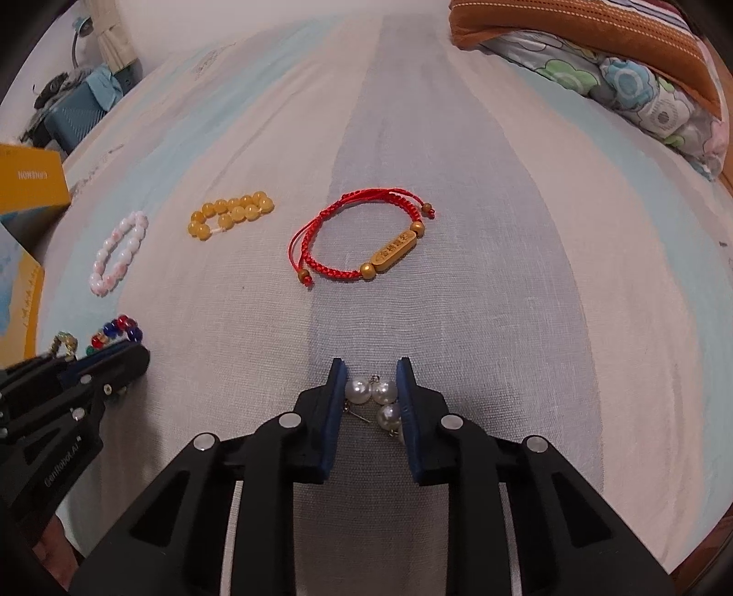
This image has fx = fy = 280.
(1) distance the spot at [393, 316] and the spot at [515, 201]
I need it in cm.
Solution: about 11.7 cm
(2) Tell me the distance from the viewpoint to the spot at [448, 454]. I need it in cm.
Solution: about 6.7 cm
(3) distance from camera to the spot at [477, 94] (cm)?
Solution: about 27.1 cm
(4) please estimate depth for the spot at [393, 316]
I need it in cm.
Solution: about 12.8 cm
